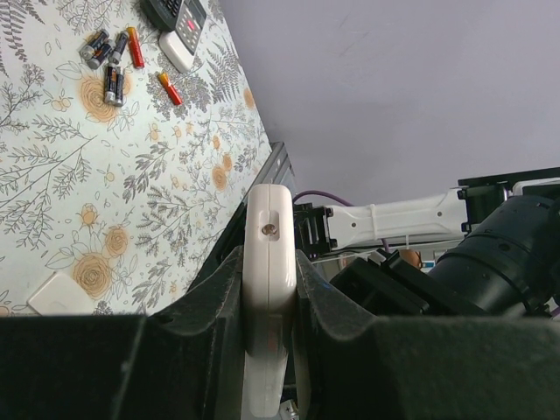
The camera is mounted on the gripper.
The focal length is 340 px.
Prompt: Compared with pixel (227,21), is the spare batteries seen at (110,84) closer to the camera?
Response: yep

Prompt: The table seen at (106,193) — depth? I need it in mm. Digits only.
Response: 333

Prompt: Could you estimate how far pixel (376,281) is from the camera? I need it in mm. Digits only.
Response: 187

